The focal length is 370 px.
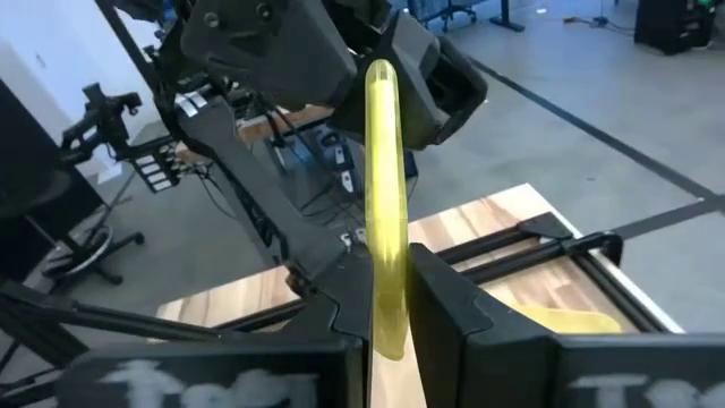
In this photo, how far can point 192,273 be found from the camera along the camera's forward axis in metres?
2.124

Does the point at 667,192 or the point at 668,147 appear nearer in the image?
the point at 667,192

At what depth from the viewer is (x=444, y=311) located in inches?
2.85

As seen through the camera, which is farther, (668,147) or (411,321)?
(668,147)

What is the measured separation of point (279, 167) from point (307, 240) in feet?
7.234

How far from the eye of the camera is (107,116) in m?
1.419

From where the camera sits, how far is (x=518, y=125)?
8.170ft

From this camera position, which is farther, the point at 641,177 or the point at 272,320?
the point at 641,177

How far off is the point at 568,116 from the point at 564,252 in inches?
88.08

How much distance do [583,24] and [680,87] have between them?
1.667 m

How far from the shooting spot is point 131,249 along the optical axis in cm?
252.6

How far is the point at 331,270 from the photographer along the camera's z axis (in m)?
0.488

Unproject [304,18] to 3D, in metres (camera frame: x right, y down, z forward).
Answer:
(-0.018, -0.059, 0.119)

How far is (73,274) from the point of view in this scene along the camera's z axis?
94.59 inches

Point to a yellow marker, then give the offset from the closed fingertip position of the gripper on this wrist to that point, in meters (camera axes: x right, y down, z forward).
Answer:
(383, 180), offset (-0.004, -0.024, -0.008)

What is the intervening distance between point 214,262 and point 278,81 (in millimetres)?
2204

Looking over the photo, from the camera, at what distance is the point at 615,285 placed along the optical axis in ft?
1.580

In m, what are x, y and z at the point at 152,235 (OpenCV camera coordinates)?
(-1.475, 0.245, 2.607)
